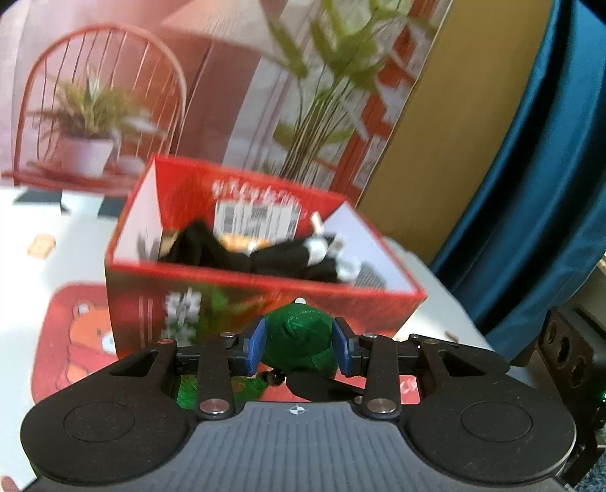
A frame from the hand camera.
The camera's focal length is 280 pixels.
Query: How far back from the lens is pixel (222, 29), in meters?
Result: It's about 0.41 m away.
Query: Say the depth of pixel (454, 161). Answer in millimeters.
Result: Somewhere near 653 mm.
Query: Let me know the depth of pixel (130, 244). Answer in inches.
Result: Looks like 8 in.
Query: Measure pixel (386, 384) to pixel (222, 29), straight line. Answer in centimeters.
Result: Close to 61 cm.
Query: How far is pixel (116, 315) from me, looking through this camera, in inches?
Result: Somewhere near 7 in.
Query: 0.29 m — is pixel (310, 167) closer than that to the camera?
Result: no
